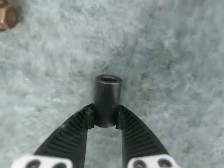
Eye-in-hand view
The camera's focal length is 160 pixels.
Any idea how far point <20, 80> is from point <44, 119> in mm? 36
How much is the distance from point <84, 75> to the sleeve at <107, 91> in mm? 27
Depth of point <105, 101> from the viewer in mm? 108
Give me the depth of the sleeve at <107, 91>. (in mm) 105
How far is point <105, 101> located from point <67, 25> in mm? 60
